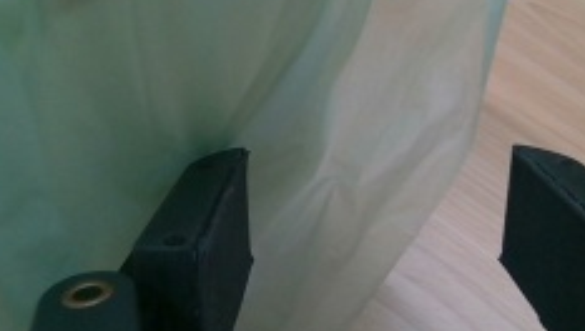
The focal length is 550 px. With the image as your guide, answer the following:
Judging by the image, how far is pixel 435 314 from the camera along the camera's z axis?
18.9 centimetres

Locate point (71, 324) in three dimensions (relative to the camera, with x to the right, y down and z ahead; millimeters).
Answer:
(-24, 17, 62)

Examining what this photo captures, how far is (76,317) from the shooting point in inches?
2.47

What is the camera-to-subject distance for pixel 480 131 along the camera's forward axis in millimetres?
231

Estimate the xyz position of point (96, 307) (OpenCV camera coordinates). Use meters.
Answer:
(-0.022, 0.016, 0.064)

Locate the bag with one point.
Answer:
(109, 58)

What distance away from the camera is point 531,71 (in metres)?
0.252

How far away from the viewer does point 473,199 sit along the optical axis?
21.4 cm

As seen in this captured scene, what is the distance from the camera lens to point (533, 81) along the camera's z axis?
0.248 metres

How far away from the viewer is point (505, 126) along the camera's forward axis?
9.20 inches

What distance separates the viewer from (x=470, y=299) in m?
0.192
